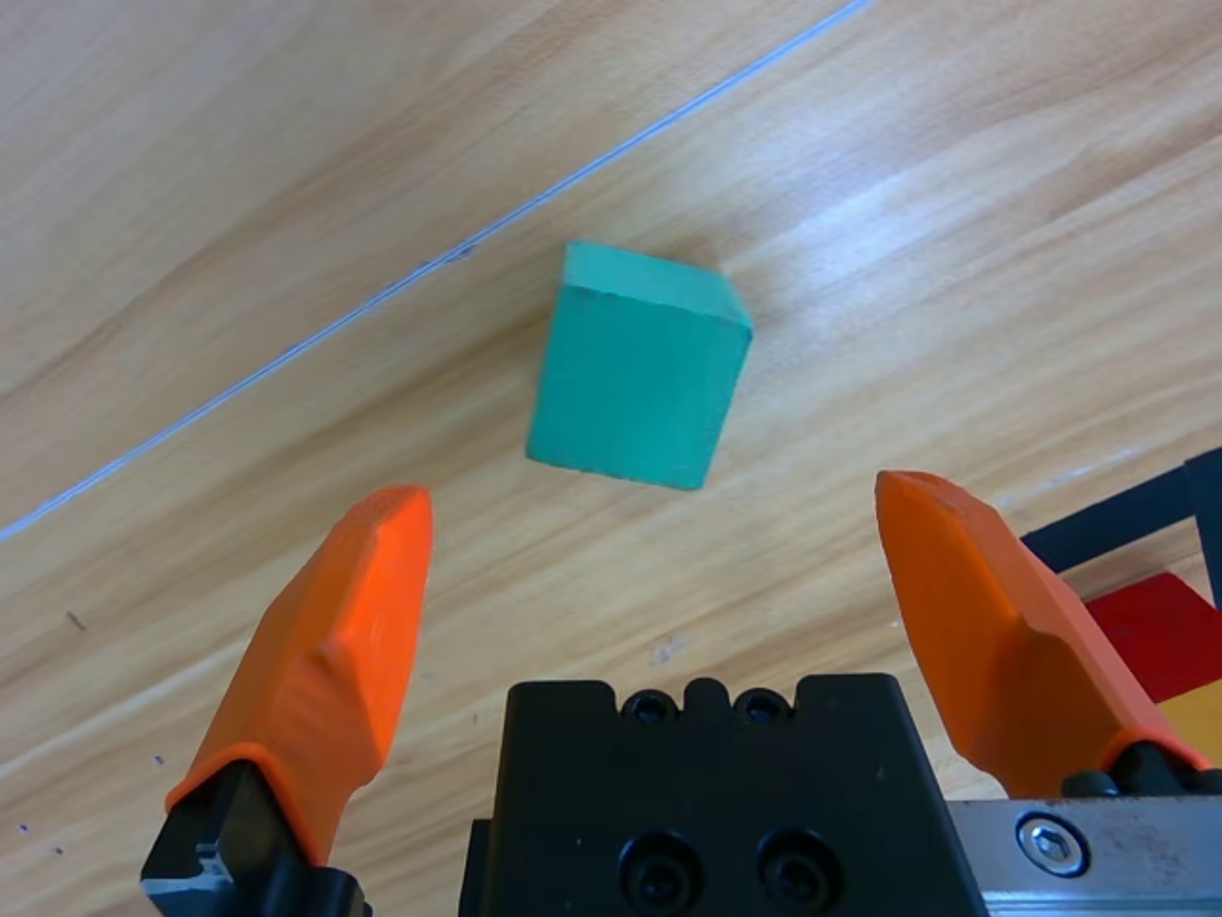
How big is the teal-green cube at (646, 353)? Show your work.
Real span ≈ 5.2 cm
Opposite edges: (621, 477), (666, 260)
Apparent span = √((666 − 621)² + (477 − 260)²) = 222 px
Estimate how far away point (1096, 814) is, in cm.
6.9
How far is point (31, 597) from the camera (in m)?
0.23
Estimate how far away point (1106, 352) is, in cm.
19.7
